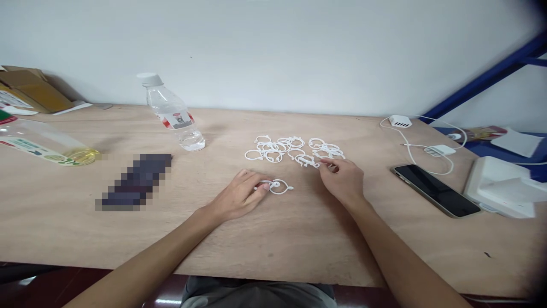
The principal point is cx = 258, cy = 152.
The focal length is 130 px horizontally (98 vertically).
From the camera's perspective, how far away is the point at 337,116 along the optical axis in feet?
1.796

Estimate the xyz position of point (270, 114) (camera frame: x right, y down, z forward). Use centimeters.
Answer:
(4.8, -19.7, 52.0)

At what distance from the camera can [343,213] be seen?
0.261m

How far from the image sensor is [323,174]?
273 millimetres

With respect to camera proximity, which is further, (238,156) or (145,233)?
(238,156)

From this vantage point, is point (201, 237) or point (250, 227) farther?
point (250, 227)

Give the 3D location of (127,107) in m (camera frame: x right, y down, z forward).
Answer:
(-0.557, -0.251, 0.559)

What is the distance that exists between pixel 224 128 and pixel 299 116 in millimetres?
296

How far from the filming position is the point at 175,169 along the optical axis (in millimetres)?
329

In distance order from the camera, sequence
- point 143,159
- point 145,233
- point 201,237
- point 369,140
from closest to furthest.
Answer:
1. point 201,237
2. point 145,233
3. point 143,159
4. point 369,140

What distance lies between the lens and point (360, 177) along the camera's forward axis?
0.243 m

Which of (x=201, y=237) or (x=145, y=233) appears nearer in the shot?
(x=201, y=237)

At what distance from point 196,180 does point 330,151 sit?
369 mm

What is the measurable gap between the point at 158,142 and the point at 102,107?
441 mm

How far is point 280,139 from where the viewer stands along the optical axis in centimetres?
41.7

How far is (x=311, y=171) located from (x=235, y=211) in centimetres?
21.9

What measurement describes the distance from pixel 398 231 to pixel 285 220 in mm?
206

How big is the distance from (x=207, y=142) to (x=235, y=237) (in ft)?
1.060

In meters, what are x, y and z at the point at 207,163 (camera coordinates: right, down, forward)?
(-0.132, 0.036, 0.344)

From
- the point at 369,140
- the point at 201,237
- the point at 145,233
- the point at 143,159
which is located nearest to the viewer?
the point at 201,237

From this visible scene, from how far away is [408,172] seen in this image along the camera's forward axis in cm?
58.2

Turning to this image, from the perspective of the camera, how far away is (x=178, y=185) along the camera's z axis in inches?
11.73

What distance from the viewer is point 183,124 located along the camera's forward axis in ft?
0.951
